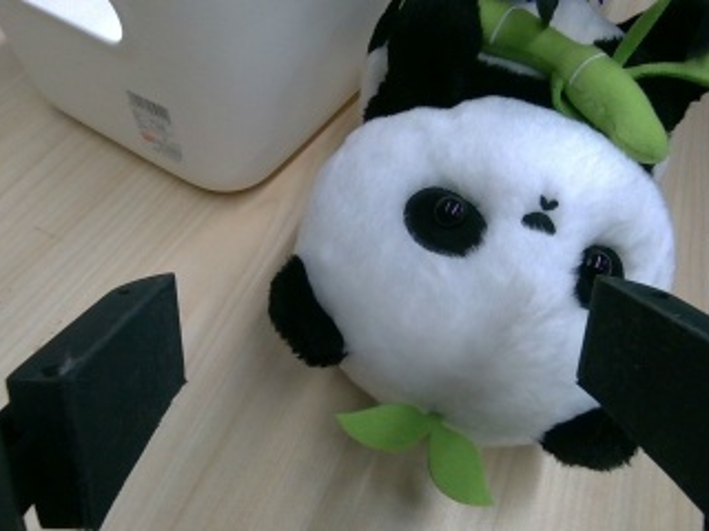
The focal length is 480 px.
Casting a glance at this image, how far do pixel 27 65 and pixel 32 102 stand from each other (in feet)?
0.154

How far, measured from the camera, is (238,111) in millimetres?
210

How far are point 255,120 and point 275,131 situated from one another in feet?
0.067

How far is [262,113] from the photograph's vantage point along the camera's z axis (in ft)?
0.729

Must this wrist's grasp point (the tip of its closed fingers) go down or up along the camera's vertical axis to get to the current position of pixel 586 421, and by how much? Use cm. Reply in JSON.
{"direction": "down", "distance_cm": 4.2}

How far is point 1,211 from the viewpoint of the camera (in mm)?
246

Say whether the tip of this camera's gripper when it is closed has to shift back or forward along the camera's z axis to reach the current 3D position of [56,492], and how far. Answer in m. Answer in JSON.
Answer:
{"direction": "back", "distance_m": 0.049}

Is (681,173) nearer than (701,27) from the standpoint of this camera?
No

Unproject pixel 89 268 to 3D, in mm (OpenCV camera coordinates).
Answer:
(-132, 2, 233)

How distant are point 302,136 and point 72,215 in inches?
5.20

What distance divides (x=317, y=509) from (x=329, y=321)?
8.2 centimetres

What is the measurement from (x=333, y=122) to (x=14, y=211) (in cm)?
18.8

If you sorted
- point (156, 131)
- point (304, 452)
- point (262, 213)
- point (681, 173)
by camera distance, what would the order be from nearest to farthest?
point (304, 452)
point (156, 131)
point (262, 213)
point (681, 173)

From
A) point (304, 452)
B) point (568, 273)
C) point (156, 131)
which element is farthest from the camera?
point (156, 131)

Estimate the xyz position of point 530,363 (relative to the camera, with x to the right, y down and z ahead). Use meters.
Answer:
(0.051, 0.029, 0.142)

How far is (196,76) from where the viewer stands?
0.626 feet

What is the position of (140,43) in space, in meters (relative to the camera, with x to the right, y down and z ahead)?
(-0.085, -0.089, 0.186)

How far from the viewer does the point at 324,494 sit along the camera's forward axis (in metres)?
0.190

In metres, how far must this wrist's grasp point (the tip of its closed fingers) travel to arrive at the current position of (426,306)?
0.034

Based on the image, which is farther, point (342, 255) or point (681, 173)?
point (681, 173)

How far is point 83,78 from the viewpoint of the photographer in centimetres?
23.2

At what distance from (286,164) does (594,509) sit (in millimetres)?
228

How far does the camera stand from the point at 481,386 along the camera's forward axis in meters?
0.146

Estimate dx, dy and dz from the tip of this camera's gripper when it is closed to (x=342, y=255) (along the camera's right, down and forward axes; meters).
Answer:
(-0.011, -0.010, 0.043)

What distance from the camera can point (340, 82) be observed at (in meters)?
0.277

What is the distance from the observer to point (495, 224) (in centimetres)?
14.1

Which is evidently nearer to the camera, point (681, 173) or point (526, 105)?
point (526, 105)
